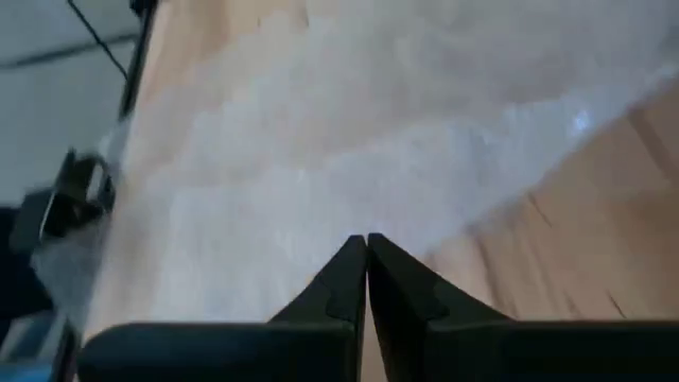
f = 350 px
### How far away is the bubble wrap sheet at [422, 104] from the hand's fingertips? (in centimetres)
My estimate: 20.9 centimetres.

